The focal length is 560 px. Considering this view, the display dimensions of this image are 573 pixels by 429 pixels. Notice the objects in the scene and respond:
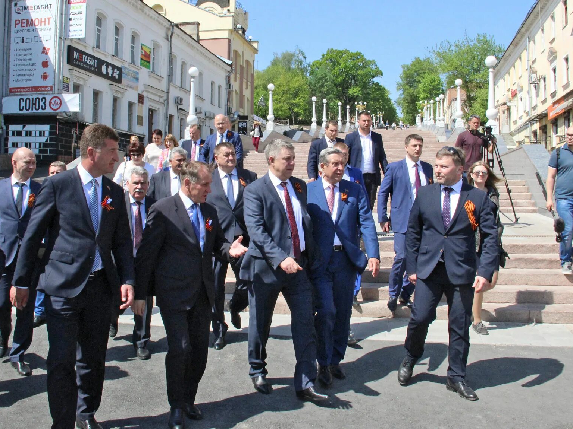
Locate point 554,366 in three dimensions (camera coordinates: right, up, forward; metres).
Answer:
(2.42, -1.37, 5.06)

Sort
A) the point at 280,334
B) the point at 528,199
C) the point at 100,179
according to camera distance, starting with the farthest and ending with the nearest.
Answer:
the point at 528,199
the point at 280,334
the point at 100,179

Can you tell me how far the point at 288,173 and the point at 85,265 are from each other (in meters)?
1.76

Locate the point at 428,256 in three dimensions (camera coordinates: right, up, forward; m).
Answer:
(1.16, -0.34, 4.55)

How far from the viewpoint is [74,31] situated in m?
23.5

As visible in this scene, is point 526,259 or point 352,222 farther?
point 526,259

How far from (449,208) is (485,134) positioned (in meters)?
7.03

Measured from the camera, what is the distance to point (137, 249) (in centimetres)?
382

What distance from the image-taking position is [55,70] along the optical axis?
2398 centimetres

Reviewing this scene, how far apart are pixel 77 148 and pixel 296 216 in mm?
23037

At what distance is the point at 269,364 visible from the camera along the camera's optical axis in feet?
17.0

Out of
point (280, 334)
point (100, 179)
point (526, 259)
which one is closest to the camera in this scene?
point (100, 179)

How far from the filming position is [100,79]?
2794 centimetres

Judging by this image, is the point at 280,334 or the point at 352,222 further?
the point at 280,334

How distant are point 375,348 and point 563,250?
3.41 m

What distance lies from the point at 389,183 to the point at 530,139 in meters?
39.2

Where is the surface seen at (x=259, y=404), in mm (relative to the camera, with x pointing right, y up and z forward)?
(-205, -1441, 4204)

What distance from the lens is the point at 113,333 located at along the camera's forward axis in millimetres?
5924

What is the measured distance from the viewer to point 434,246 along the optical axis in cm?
453

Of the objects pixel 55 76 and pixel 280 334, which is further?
pixel 55 76

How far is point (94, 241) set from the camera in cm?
354

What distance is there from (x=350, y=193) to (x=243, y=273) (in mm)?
1235

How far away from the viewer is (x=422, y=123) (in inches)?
2151
